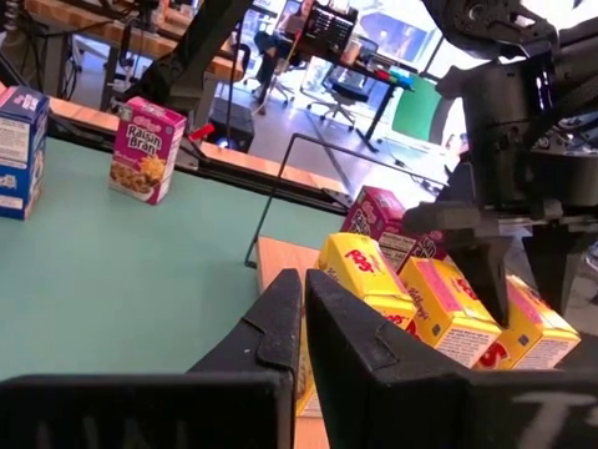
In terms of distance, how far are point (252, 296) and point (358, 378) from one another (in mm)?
411

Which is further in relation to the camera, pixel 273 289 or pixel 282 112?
pixel 282 112

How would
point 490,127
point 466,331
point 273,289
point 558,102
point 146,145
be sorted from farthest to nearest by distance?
point 146,145
point 490,127
point 558,102
point 466,331
point 273,289

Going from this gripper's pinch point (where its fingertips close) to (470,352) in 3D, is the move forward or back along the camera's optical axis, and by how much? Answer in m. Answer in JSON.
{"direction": "forward", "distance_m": 0.176}

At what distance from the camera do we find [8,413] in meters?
0.033

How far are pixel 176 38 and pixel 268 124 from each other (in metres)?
2.198

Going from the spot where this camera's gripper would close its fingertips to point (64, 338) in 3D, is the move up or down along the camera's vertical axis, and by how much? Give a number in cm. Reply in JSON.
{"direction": "down", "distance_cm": 7.8}

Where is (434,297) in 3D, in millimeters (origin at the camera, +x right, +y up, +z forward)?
(93, -50, 287)

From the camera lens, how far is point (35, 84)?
1.476 meters

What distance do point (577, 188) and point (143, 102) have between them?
45.3cm

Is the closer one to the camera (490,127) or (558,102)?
(558,102)

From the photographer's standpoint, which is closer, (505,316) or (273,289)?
(273,289)

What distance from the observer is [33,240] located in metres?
0.402

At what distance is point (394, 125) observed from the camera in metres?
4.396

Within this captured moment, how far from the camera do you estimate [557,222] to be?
0.328 metres

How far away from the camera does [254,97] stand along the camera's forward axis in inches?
158.79

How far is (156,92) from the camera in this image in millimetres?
548

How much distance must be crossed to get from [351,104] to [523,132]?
4.301 meters

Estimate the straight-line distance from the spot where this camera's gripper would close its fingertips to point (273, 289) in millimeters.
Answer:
21

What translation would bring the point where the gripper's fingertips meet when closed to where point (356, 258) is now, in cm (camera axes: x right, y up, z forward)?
(3.5, -0.5, 16.7)

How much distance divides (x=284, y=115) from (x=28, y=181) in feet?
13.051

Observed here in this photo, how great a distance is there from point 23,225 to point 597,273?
4.029 m

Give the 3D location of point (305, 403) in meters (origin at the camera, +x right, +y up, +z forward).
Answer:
(0.005, -0.130, 0.295)

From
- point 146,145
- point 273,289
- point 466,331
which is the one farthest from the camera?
point 146,145

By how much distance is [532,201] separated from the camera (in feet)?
1.016

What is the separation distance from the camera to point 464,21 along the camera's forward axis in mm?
320

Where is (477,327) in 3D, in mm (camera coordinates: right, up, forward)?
(117, -68, 274)
